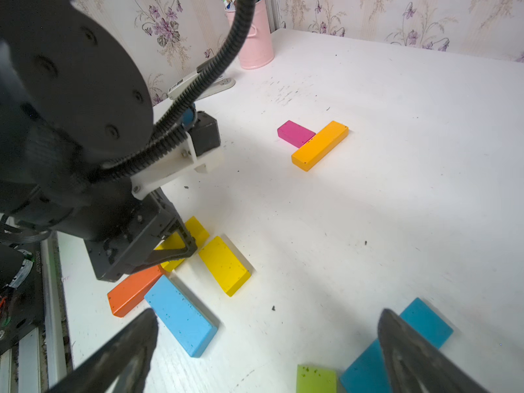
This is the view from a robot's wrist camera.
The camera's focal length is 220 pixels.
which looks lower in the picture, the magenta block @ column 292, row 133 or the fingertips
The fingertips
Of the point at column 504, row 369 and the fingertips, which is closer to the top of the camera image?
The fingertips
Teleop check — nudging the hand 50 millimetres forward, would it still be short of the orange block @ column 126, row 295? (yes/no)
Yes
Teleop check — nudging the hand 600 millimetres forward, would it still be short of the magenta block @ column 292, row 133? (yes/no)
No
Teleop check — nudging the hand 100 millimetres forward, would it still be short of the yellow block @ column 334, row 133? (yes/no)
Yes
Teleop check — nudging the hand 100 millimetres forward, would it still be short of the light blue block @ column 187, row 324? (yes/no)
No
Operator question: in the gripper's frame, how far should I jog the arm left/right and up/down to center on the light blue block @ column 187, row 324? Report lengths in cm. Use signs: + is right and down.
-7.3, 11.0
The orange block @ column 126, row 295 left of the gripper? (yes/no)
Yes
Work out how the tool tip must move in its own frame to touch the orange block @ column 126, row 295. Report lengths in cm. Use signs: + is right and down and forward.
-15.2, 11.5, 10.9
